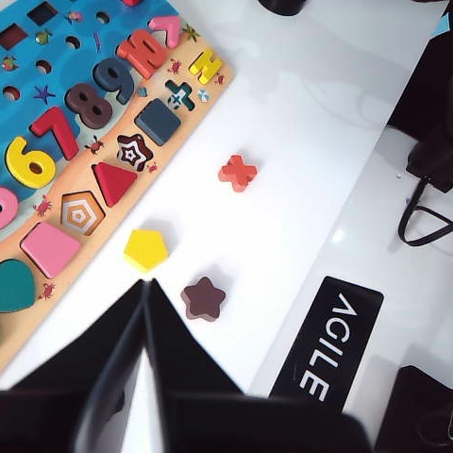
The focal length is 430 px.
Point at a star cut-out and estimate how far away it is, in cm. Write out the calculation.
Pixel: (202, 297)
Opposite edges: (181, 295), (222, 301)
Size in pixels = √((222 − 181)² + (301 − 295)²) = 41 px
Actual size ≈ 3.9 cm
Distance = focal length × actual size / size in pixels = 430 × 3.9 / 41 = 40.9 cm
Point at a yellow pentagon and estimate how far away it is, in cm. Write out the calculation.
Pixel: (145, 250)
Opposite edges: (127, 260), (162, 236)
Size in pixels = √((162 − 127)² + (260 − 236)²) = 42 px
Actual size ≈ 4.1 cm
Distance = focal length × actual size / size in pixels = 430 × 4.1 / 42 = 42.0 cm
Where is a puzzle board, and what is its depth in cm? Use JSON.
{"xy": [3, 165], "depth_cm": 37.4}
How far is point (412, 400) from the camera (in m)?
0.439
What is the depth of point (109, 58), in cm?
45.4
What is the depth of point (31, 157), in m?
0.382
